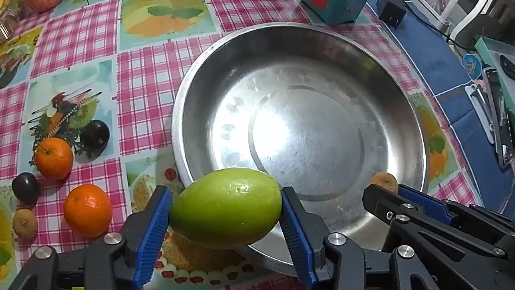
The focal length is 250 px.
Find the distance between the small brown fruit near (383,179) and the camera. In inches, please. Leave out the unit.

5.8

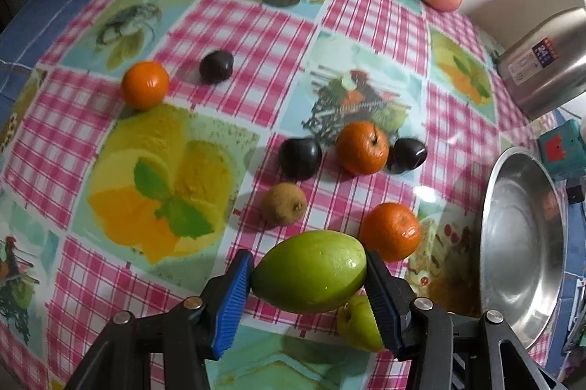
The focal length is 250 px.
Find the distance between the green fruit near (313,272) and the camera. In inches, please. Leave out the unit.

3.9

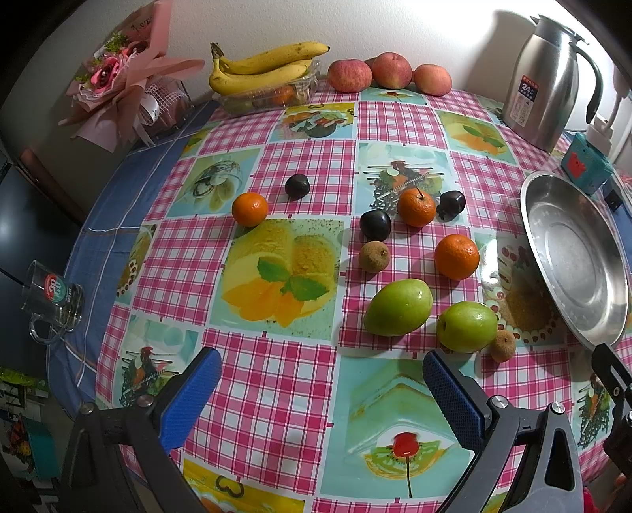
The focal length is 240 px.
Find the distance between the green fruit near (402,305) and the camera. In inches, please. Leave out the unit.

6.2

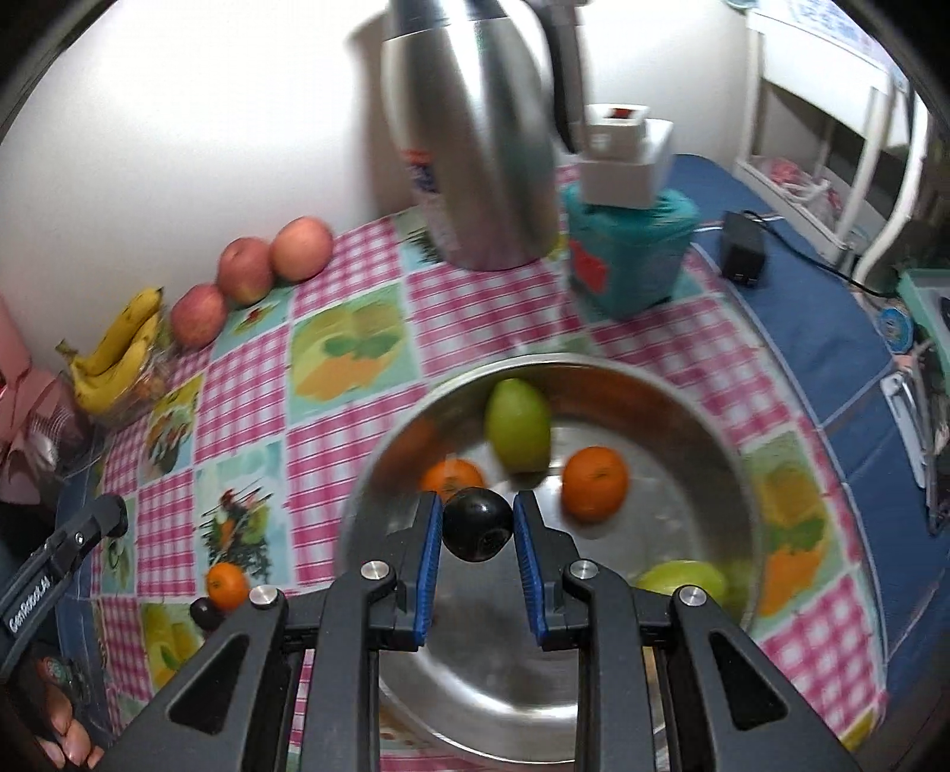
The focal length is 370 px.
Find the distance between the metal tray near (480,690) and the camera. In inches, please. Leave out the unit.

6.3

